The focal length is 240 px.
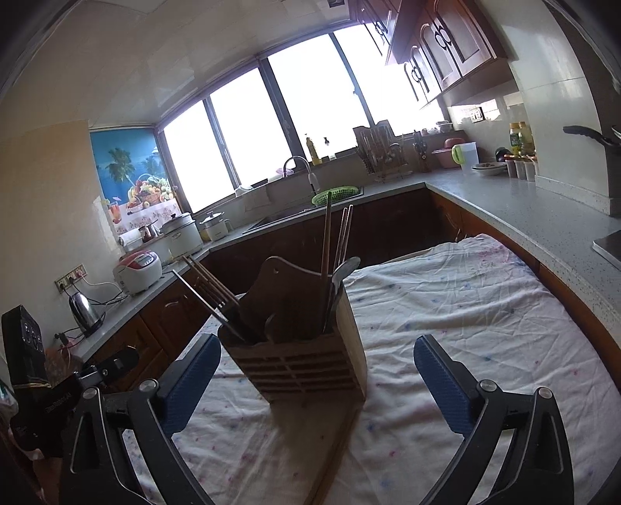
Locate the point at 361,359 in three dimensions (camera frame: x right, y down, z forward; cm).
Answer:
(5.7, 11.5, 27.8)

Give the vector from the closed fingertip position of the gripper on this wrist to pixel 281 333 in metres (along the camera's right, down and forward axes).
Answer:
(-0.036, 0.032, 0.110)

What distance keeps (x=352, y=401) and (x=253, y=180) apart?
209.5 cm

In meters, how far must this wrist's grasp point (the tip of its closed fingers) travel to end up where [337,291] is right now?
0.12

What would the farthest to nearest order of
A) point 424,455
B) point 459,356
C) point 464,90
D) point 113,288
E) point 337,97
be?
point 337,97, point 113,288, point 464,90, point 459,356, point 424,455

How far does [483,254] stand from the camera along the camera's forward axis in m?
0.42

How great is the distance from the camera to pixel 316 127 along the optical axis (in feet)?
5.65

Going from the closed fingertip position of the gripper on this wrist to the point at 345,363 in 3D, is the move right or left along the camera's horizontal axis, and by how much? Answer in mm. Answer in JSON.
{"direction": "right", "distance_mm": 30}

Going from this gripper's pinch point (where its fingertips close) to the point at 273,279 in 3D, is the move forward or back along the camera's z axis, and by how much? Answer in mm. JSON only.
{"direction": "forward", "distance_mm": 150}

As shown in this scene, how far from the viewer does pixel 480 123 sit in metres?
1.03

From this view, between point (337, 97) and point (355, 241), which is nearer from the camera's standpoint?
point (355, 241)

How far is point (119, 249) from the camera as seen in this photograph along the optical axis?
1310 mm

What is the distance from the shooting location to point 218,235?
1.72 m

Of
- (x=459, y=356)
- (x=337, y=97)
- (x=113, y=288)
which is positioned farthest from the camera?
(x=337, y=97)

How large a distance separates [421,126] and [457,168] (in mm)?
635

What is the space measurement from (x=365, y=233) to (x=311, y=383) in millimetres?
1110

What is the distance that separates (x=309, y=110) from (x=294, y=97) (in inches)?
7.26

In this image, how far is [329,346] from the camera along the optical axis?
0.22 meters

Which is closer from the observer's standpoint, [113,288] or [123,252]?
[113,288]

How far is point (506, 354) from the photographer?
0.21 m

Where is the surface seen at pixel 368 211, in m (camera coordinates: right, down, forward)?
(0.283, -0.289, 1.230)

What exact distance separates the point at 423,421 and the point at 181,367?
0.24m

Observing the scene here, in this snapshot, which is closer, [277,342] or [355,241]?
[277,342]

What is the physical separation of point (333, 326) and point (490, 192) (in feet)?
2.47

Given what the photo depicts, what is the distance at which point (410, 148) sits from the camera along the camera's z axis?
1.36m

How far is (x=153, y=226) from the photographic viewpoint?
5.501 ft

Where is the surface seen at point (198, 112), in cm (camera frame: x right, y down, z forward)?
(-114.5, -150.3, 178.3)
